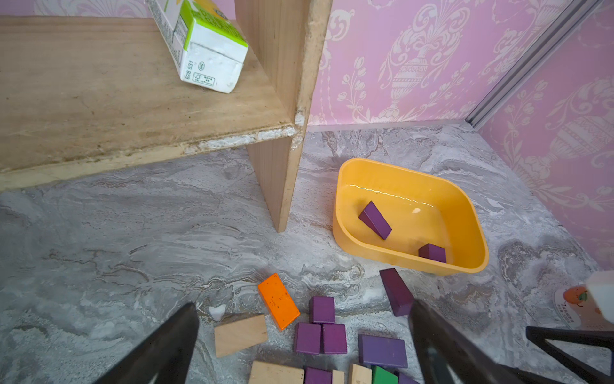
**Question:** If you read the image row by row starting at the top edge, which of the purple bar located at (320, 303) or the purple brick located at (372, 218) comes up first?
**Answer:** The purple brick

**Question:** An arm moving in from the image's right side grabs the first object it reaches horizontally. Which is it, the orange block located at (273, 292) or the purple brick located at (372, 218)?
**Answer:** The purple brick

**Question:** Suppose the orange block located at (273, 292) slid a tiny bit right within the picture. Would its on-screen distance from the purple brick located at (372, 218) grow?
**Answer:** No

